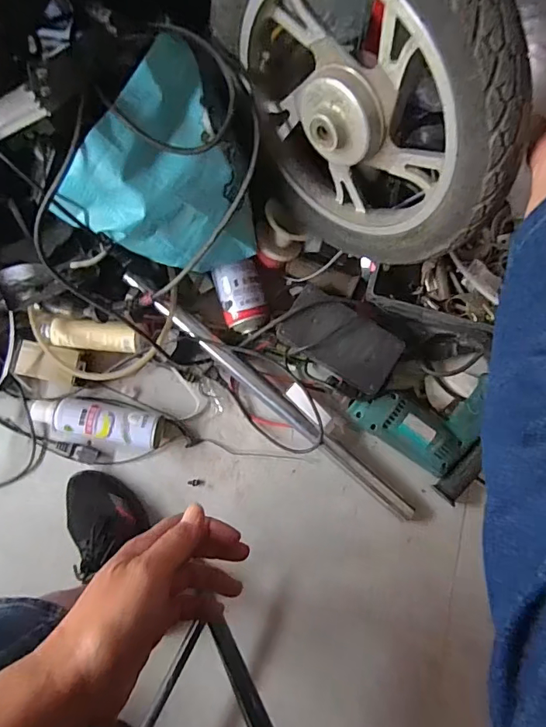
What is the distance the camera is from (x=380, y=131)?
0.452 m

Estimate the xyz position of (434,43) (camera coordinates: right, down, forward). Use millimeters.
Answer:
(119, -236, 342)

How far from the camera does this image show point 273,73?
1.839 ft

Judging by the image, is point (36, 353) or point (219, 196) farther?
point (36, 353)

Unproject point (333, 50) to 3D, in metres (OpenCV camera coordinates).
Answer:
(0.056, -0.289, 0.428)

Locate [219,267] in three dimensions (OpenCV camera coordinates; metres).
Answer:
(-0.076, -0.137, 0.658)

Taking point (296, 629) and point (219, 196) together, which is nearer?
point (219, 196)

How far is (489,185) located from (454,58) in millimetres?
103

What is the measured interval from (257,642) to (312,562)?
14.0 centimetres

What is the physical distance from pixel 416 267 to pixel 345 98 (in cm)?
26.7

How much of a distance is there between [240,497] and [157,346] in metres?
0.259

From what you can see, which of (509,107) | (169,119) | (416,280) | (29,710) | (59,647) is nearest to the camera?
(29,710)

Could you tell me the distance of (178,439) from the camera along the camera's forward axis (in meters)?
0.701

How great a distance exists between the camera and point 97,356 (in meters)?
0.683

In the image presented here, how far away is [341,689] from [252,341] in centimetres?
51.7

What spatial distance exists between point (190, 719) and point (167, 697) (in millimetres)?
67

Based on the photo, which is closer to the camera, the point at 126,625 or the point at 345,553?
the point at 126,625

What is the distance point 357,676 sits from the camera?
2.181 ft

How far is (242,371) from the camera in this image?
2.265 feet

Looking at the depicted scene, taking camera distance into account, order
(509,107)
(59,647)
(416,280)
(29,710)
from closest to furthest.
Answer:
(29,710) < (59,647) < (509,107) < (416,280)

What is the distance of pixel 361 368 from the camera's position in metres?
0.643

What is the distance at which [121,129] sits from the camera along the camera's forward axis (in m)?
0.485

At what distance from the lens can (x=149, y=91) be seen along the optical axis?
1.599ft
